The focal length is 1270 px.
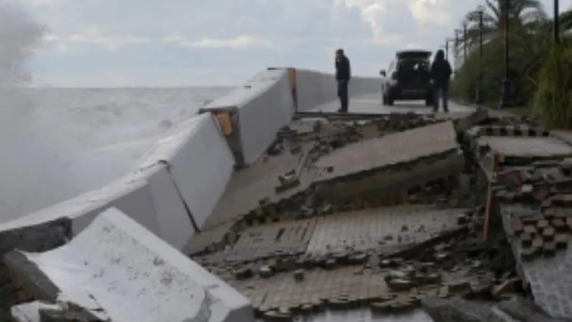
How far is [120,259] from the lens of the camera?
26.7ft

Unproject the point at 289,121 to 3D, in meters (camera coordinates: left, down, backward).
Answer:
(-0.08, -0.81, -26.10)

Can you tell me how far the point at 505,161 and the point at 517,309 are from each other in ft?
13.7

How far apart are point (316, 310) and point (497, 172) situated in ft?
8.78

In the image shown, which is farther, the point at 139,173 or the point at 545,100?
the point at 545,100

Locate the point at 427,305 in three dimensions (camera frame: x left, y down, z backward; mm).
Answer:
(-805, 820, -7237)

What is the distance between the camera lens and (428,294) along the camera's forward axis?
9.28 metres

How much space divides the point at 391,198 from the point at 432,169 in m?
0.58

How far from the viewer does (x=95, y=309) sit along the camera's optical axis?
6856 millimetres

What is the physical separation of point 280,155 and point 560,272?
1170cm

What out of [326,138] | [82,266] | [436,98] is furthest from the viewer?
[436,98]

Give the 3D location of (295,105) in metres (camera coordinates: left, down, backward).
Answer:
(-0.21, -1.28, -29.43)

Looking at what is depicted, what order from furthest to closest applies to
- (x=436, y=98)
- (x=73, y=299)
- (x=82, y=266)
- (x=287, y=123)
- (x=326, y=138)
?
(x=436, y=98)
(x=287, y=123)
(x=326, y=138)
(x=82, y=266)
(x=73, y=299)

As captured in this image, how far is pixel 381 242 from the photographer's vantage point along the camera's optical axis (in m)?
12.0

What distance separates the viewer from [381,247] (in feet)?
38.2

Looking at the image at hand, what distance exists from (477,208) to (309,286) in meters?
3.04

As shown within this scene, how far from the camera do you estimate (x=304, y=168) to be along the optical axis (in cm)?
1764

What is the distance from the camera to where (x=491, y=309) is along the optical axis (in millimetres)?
7389

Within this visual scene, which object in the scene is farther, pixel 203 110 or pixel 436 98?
pixel 436 98

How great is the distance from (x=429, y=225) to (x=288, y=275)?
7.54ft

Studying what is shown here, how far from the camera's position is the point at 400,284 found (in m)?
9.63

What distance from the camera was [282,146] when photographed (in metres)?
21.6

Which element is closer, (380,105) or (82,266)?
(82,266)
